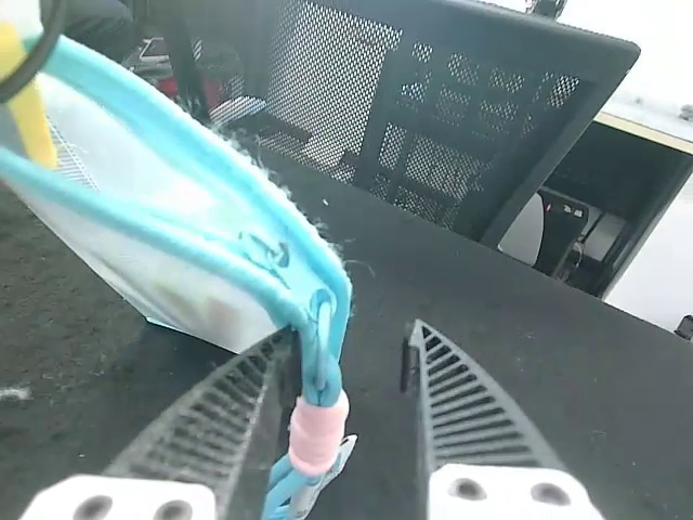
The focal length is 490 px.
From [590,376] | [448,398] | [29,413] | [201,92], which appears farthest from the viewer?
[201,92]

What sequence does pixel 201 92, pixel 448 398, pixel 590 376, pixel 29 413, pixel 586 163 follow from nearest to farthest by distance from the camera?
pixel 448 398 → pixel 29 413 → pixel 590 376 → pixel 201 92 → pixel 586 163

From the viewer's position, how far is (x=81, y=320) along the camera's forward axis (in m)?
0.295

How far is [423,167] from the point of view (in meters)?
0.507

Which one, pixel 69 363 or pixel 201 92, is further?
pixel 201 92

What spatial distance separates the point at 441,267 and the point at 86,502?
356 millimetres

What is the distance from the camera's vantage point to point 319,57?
47.7cm

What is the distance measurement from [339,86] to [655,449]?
400mm

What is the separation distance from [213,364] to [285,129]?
33.6 cm

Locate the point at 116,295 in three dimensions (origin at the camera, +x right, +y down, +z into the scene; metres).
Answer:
(-0.154, 0.022, 0.316)

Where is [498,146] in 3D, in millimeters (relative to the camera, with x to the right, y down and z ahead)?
(136, -108, 466)

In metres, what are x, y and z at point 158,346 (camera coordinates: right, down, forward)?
(-0.117, 0.051, 0.291)

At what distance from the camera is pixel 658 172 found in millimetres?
1302

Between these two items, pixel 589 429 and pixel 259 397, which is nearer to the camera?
pixel 259 397

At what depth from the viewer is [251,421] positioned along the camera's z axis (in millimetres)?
97

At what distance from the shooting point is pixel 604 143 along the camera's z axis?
1327 mm

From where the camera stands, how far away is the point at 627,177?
1344 mm

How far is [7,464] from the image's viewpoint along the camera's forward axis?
8.70 inches

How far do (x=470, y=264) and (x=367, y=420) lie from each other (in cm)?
19.4

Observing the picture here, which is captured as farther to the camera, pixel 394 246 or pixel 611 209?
pixel 611 209

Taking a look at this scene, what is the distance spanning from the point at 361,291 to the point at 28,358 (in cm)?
20.9

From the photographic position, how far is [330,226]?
0.427 m

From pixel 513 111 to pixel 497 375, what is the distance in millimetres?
245
